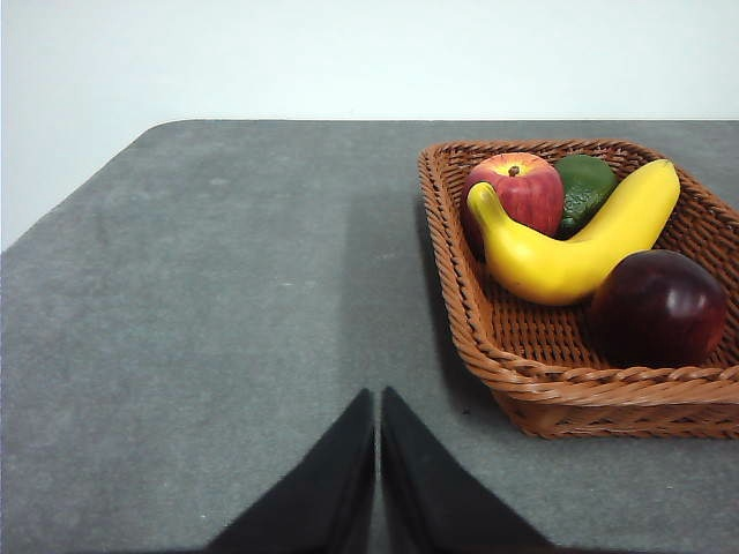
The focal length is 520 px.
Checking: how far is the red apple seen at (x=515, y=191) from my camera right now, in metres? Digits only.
0.335

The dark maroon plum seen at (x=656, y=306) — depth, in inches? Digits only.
10.0

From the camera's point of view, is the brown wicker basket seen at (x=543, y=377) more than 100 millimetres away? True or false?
True

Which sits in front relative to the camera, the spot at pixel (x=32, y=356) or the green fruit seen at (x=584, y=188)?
spot at pixel (x=32, y=356)

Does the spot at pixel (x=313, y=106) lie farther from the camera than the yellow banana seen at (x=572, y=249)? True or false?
True

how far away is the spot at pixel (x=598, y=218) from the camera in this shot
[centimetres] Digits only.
34.6

